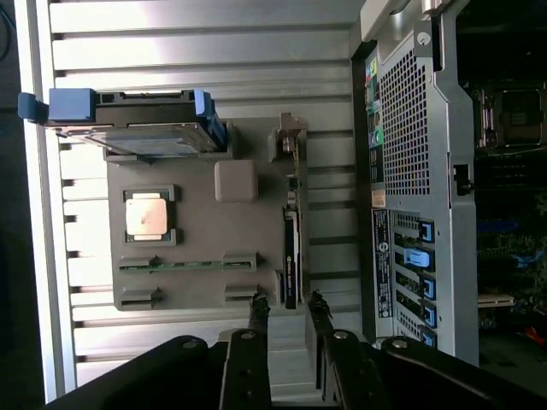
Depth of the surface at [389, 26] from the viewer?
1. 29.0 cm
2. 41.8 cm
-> 1. 29.0 cm
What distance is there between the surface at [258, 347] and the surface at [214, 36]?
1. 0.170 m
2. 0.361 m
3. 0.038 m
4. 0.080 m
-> 2. 0.361 m
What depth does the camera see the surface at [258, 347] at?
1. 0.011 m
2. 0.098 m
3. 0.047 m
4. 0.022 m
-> 2. 0.098 m
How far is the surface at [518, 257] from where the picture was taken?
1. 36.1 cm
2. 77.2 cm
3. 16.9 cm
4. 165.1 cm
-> 1. 36.1 cm
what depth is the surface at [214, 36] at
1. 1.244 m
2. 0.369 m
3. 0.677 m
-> 2. 0.369 m
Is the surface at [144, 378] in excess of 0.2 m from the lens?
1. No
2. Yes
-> 1. No
